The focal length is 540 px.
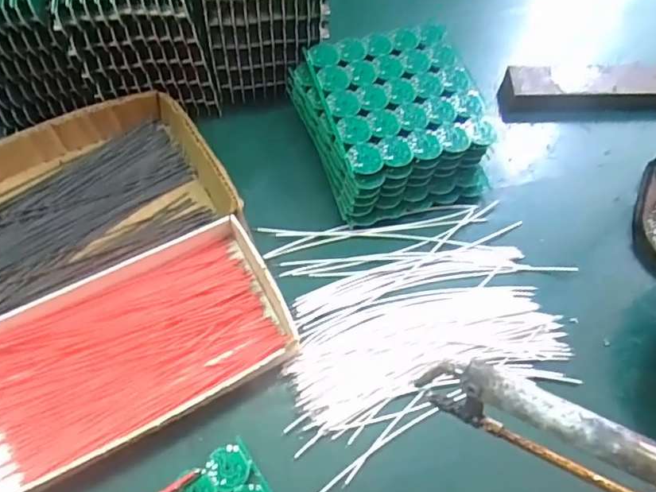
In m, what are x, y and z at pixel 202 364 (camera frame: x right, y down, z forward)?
(-0.069, 0.065, 0.299)

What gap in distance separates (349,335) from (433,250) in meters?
0.075

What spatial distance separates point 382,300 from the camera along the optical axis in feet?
1.030

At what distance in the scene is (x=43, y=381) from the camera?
29.5 centimetres

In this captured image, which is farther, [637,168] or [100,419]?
[637,168]

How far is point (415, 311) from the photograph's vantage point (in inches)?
12.20

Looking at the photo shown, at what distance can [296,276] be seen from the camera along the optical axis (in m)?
0.329

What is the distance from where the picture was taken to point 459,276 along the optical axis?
1.044 feet

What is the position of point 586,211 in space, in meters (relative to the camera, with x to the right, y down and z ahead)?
(0.170, -0.022, 0.349)

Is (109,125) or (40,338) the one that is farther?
(109,125)

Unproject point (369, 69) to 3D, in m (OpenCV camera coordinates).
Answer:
(0.027, -0.113, 0.346)

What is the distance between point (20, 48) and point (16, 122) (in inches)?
2.44

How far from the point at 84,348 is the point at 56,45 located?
0.597 ft

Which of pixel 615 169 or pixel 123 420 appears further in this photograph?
pixel 615 169

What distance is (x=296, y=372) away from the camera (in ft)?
0.966

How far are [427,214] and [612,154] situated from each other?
14.1 cm

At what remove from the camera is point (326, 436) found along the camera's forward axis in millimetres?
283

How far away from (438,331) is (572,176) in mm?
151

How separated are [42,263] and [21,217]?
3.5 cm

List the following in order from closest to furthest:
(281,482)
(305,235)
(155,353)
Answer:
(281,482) < (155,353) < (305,235)

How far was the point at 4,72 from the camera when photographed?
34.2 centimetres

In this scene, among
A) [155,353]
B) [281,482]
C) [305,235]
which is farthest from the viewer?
[305,235]

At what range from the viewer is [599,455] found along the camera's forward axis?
16.9 centimetres
